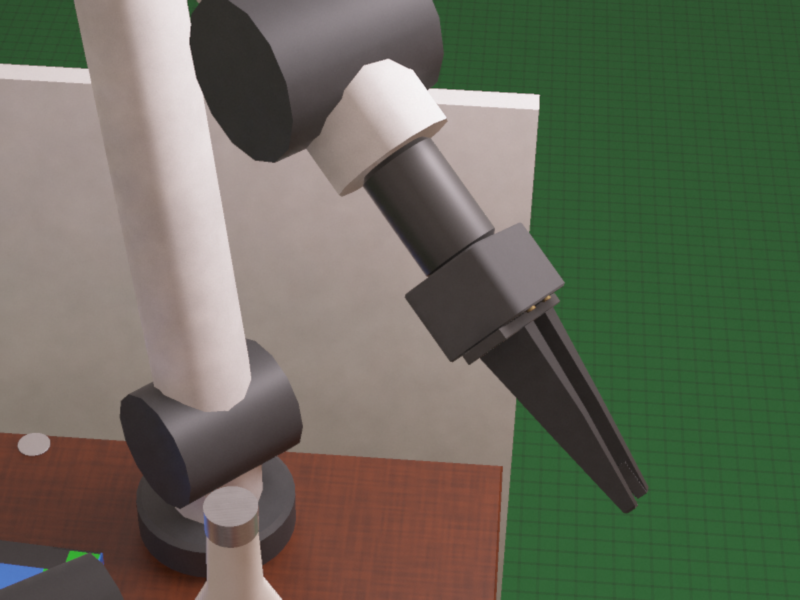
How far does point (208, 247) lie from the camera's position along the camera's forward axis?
125.0 cm

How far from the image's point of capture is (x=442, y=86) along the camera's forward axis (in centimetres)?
327.7

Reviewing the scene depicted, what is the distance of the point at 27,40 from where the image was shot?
11.047 feet

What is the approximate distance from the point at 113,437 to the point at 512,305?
2.884ft

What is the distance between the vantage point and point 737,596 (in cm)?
240.5

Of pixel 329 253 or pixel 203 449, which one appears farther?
pixel 329 253

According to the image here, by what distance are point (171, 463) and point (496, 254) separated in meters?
0.455

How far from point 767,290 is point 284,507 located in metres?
1.626

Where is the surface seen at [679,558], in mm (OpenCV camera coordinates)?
(364, 337, 2452)

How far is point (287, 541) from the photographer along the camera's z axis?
1.402 metres

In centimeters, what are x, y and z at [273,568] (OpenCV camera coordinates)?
(-9.3, 19.8, 138.8)

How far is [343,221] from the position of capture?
60.72 inches

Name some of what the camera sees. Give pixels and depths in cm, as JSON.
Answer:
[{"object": "coin", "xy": [34, 444], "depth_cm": 148.0}]

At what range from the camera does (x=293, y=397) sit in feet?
4.398

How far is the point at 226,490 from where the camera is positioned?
1034mm

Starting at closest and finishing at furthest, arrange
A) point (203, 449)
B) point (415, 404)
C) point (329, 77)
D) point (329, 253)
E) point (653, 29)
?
point (329, 77) → point (203, 449) → point (329, 253) → point (415, 404) → point (653, 29)

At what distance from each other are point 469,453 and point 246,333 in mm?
236

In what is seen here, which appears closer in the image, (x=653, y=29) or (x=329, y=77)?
(x=329, y=77)
